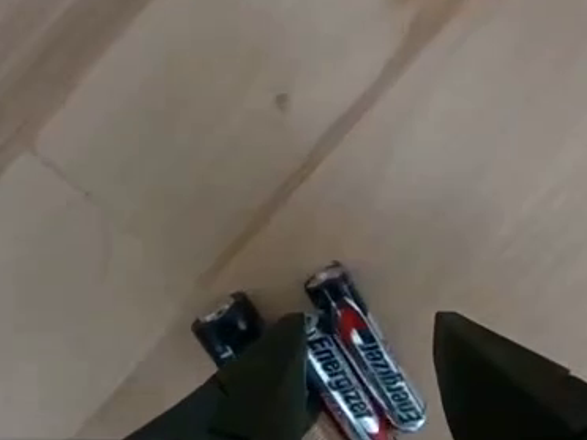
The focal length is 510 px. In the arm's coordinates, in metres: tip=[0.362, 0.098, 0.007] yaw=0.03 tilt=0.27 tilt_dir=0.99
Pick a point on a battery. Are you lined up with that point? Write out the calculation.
Battery: at (332, 289)
Where the gripper would land: (363, 325)
Gap right in the picture ≈ -0.007 m
Gap up in the picture ≈ 0.008 m
Picture right, in the arm's axes = (cos(yaw), sin(yaw)) = (cos(0.03), sin(0.03)) = (1.000, 0.030)
Picture up, in the arm's axes = (-sin(yaw), cos(yaw)) = (-0.030, 1.000)
Move = gap right × picture right + gap up × picture up = -0.007 × (1.000, 0.030) + 0.008 × (-0.030, 1.000) = (-0.007, 0.008) m
Target = tip + move = (0.362, 0.098) + (-0.007, 0.008) = (0.355, 0.106) m
Distance to move = √((-0.007)² + 0.008²) = 0.011 m
Lined up (within 0.02 m)? 0.011 < 0.02, so yes
